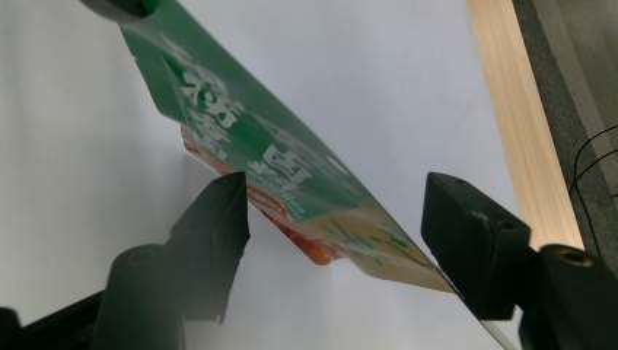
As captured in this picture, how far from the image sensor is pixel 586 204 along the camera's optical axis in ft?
3.601

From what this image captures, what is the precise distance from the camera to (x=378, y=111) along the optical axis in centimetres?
31.7

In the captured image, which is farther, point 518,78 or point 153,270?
point 518,78

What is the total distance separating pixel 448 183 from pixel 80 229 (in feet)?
0.908

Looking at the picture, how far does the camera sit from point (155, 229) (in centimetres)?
26.1

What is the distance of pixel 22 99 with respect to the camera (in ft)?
0.859

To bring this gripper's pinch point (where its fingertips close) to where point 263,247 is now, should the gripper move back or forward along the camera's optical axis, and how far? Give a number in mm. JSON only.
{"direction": "forward", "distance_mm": 161}

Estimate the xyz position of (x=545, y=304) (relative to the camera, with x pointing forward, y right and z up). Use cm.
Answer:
(6.0, 4.6, -2.5)

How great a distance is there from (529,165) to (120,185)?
1.389 feet

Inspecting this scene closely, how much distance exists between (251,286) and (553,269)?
237mm

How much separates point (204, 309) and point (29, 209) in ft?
0.859

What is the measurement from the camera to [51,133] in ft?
0.856

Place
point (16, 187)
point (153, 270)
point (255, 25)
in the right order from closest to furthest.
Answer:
point (153, 270)
point (16, 187)
point (255, 25)

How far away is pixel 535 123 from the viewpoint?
1.225 feet

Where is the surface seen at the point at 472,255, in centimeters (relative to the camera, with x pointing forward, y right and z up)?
(7.7, 4.0, -2.0)

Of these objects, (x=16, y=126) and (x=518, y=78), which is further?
(x=518, y=78)

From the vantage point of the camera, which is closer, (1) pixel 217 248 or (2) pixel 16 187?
(1) pixel 217 248

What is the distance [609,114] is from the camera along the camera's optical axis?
111.3 cm

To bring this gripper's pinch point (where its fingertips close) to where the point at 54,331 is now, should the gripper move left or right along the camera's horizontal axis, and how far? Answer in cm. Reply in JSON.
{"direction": "left", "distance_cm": 5.8}

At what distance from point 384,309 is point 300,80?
0.743 feet

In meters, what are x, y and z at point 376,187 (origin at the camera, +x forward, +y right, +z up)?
(0.302, 0.066, -0.011)

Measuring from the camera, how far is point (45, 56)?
271 millimetres

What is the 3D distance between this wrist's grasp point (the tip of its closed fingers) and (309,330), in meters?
0.197

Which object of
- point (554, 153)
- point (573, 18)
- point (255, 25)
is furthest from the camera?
point (573, 18)

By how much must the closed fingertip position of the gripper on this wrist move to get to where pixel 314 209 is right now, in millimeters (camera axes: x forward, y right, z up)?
(42, -6, -8)

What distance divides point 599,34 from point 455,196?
1.530 metres

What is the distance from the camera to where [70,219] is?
9.91 inches
